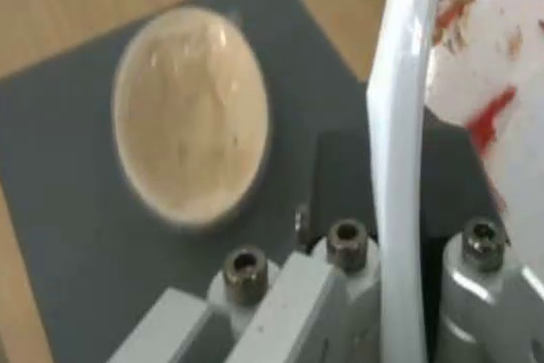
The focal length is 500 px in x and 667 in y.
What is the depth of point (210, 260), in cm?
49.9
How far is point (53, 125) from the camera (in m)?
0.552
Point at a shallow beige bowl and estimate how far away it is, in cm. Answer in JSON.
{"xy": [191, 97], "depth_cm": 57.2}
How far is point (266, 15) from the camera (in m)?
0.692
